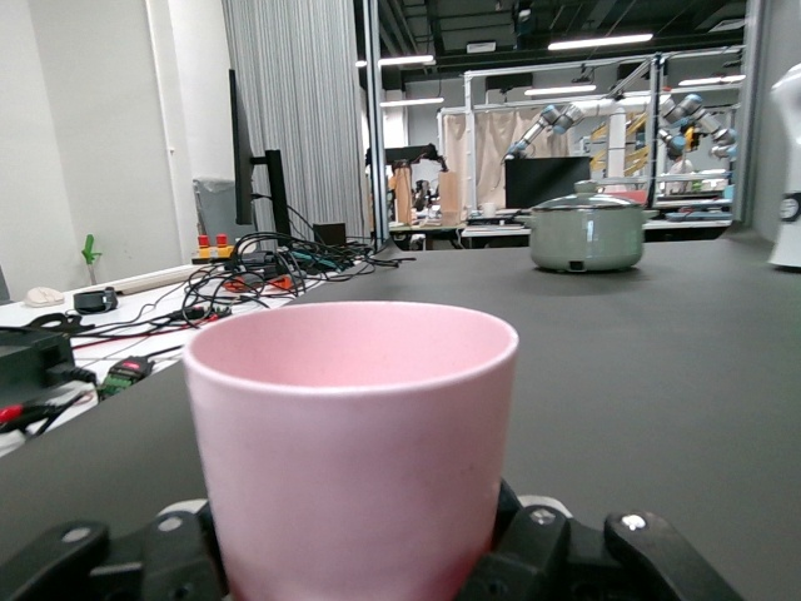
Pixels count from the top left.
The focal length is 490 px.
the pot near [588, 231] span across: 23.4 cm.
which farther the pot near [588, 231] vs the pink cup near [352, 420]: The pot.
